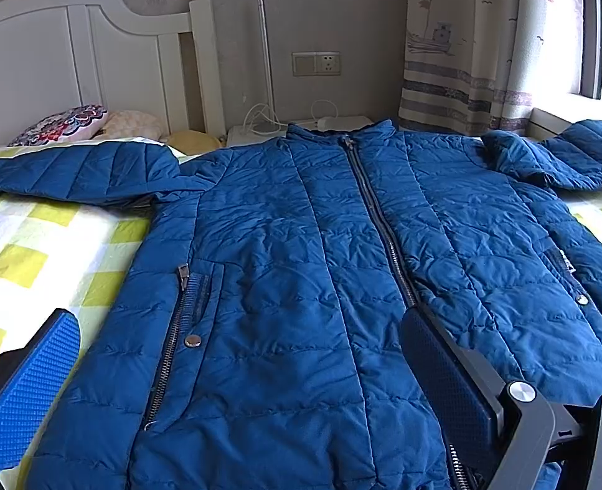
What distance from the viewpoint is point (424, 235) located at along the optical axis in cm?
37.8

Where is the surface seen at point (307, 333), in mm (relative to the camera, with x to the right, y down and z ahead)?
(6, 64, 276)

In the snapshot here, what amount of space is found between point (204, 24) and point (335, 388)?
121.6 centimetres

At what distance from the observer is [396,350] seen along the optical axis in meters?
0.258

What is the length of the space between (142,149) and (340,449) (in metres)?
0.482

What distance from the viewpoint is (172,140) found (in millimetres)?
1166

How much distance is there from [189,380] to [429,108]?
1067 millimetres

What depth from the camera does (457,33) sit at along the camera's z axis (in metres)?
0.914

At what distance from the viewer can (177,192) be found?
1.542ft

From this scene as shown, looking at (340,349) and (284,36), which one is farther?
(284,36)

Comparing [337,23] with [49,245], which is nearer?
[49,245]

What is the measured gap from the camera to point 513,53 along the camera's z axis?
63.8cm

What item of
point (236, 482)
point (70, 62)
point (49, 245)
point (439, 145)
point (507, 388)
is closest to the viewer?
point (507, 388)

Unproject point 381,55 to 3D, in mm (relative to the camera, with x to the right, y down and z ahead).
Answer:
(316, -674, 1252)

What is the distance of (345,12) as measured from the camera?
1152 millimetres

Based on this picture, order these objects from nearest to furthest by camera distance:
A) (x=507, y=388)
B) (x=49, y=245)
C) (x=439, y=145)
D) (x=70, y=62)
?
(x=507, y=388) < (x=49, y=245) < (x=439, y=145) < (x=70, y=62)

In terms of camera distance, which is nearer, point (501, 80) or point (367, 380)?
point (367, 380)

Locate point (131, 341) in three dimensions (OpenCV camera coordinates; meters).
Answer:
(-0.129, 0.078, 0.271)

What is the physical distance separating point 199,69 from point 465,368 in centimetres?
129.9

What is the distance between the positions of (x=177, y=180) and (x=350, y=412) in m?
0.379

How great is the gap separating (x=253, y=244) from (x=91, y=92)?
1.157 m

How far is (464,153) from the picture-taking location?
0.584 m

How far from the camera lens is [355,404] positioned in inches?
8.68
